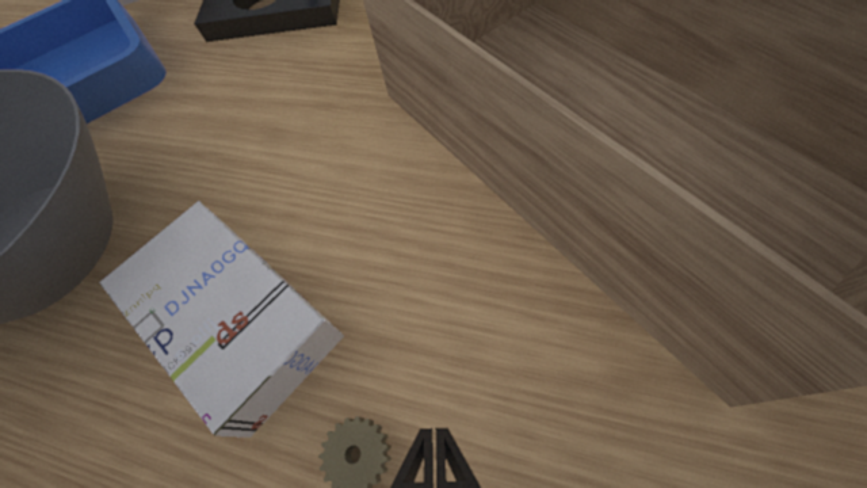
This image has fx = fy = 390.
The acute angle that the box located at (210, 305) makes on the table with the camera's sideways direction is 41 degrees.
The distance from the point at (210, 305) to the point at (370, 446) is 9.8 centimeters.
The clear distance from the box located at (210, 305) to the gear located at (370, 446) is 2.9 centimeters.
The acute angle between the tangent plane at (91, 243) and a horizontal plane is 58 degrees.
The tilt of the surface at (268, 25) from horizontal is 90 degrees.
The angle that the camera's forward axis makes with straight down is 28 degrees.
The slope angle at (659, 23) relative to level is 90 degrees.
